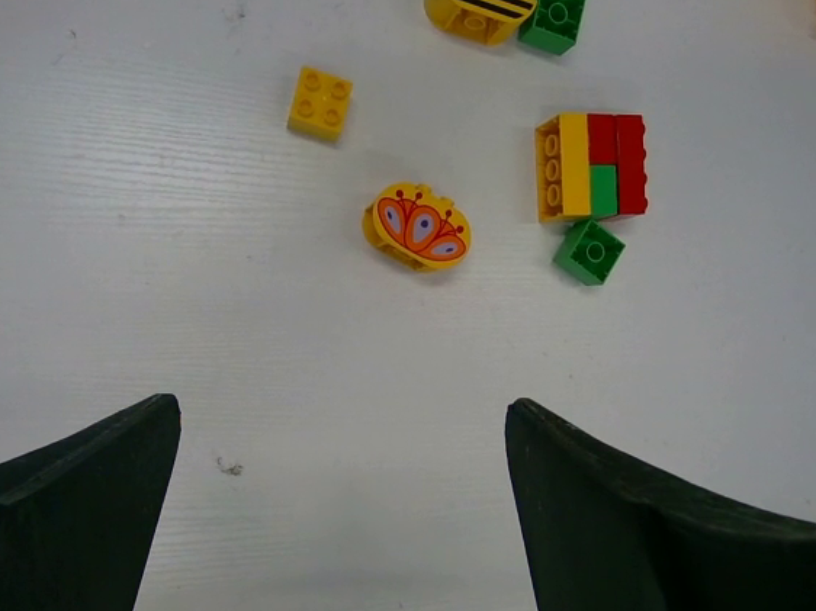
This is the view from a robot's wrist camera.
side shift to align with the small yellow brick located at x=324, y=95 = left: 0.015 m
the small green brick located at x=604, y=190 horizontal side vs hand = right
